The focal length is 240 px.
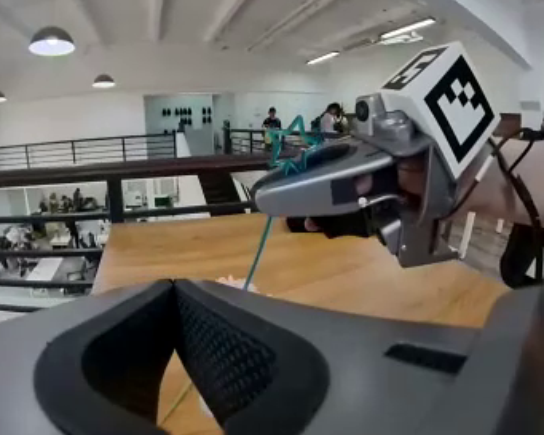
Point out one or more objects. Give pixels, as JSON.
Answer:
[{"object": "stick", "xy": [257, 254]}]

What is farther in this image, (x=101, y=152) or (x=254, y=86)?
(x=254, y=86)

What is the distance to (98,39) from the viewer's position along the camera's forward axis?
3238mm

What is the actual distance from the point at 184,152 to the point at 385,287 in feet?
18.70

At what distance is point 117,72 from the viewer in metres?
4.19

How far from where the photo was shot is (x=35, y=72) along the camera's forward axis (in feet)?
9.96

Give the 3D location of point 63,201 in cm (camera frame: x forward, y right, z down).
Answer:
(557.5, -630.4, -20.1)

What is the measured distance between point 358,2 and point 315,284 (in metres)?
5.26

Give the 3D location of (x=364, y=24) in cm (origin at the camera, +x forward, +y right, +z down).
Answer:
(450.9, 240.0, -398.9)

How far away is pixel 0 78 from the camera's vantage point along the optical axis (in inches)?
100.13

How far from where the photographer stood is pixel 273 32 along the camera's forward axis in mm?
4515

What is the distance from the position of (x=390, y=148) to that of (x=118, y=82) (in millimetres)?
6350

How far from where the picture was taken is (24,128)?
3.50 m

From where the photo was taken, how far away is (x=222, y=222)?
906 mm

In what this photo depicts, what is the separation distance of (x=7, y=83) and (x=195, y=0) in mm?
5007

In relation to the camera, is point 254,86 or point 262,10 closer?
point 262,10

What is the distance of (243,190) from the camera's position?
599.1 cm

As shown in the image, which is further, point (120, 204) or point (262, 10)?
point (262, 10)
